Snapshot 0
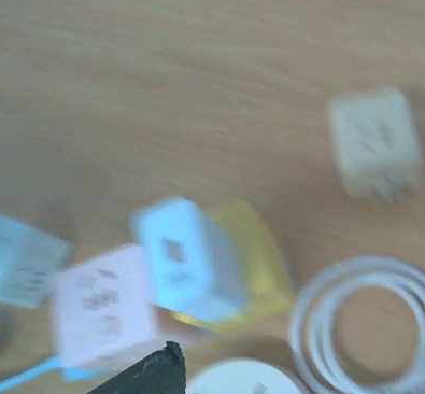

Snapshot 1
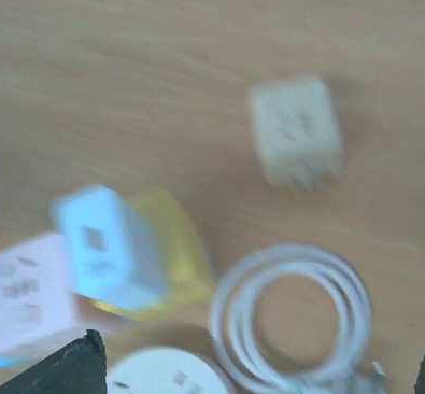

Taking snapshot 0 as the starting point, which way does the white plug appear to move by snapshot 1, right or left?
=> Left
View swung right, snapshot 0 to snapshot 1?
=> Yes
